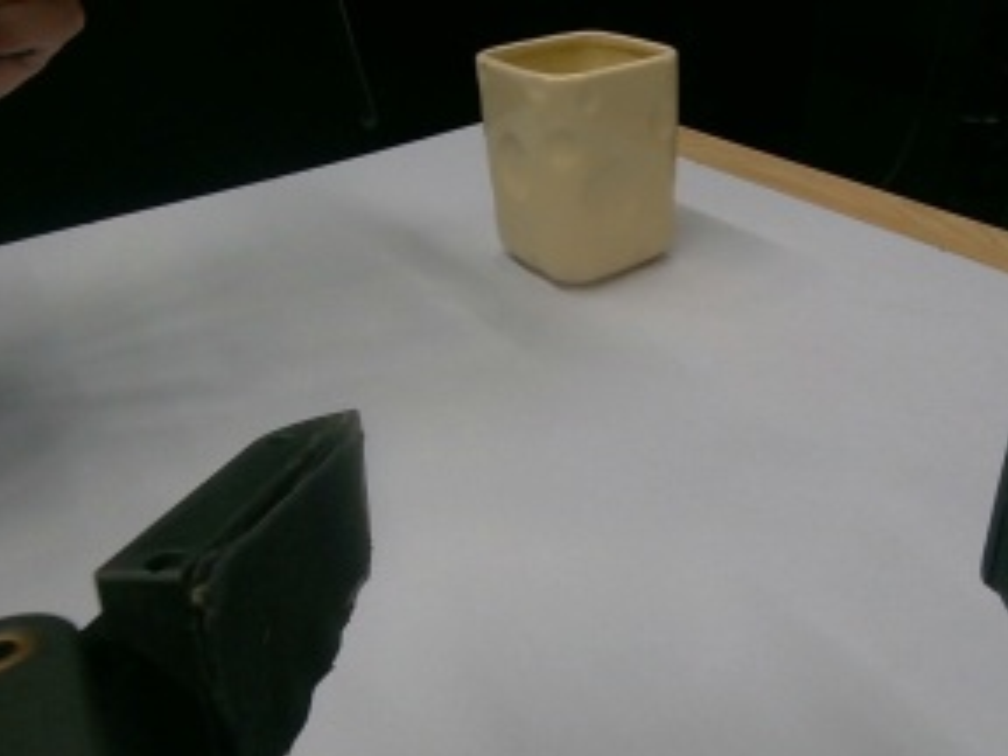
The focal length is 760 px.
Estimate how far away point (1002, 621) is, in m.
0.235
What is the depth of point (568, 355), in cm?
36.2
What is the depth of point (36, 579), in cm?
26.5
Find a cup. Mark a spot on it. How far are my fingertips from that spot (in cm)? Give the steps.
Where the fingertips would meet: at (661, 463), depth ≈ 11.2 cm
Cup: at (579, 89), depth ≈ 34.5 cm
Forward = object depth − fingertip depth = 34.5 − 11.2 = 23.3 cm
Right of the fingertips ≈ -1.9 cm
Down from the fingertips ≈ -15.6 cm
Straight-line distance = √(forward² + right² + down²) = √(23.3² + (-1.9)² + (-15.6)²) = 28.1 cm
